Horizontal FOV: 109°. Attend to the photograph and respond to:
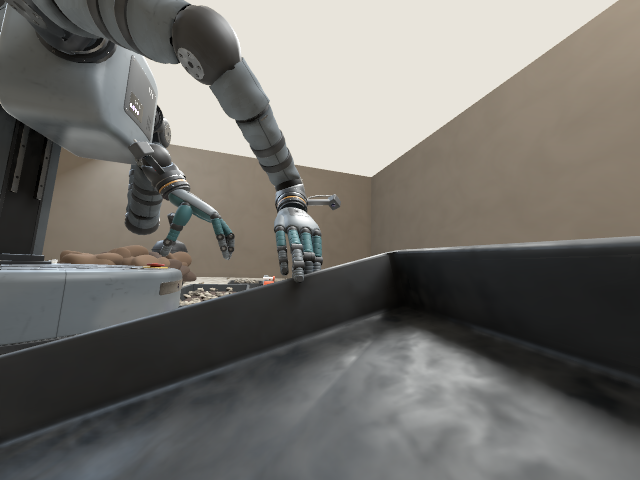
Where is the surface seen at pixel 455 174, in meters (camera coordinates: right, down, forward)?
(1.696, -0.820, 2.845)

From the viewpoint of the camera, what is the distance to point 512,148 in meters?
2.23

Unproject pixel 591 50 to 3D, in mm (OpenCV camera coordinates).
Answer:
(2072, -1446, 1735)

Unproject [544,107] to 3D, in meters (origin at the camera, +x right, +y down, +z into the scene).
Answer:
(1.973, -1.165, 1.999)

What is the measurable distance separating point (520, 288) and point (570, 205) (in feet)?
8.03

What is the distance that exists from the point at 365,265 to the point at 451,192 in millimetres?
3079

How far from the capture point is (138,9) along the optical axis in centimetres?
26.7

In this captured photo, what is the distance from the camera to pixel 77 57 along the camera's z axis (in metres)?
0.38

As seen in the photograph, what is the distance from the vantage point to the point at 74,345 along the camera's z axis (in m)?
0.24

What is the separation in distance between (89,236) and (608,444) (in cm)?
485.0

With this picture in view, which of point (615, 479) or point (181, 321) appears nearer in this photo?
point (615, 479)

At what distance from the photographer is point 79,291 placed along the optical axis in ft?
1.03

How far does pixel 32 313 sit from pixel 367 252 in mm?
4631

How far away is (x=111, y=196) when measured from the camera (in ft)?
11.54

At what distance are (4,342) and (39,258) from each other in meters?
0.31

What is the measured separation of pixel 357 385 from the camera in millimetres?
185

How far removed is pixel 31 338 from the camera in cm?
28.0

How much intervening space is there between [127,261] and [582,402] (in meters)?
1.83

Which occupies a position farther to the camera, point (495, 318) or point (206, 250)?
point (206, 250)

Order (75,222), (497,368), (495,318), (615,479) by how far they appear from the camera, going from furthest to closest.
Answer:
(75,222) → (495,318) → (497,368) → (615,479)

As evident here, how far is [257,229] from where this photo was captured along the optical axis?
4.11 meters

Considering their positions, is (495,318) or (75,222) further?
(75,222)

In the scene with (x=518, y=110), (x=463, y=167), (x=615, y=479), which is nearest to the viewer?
(x=615, y=479)
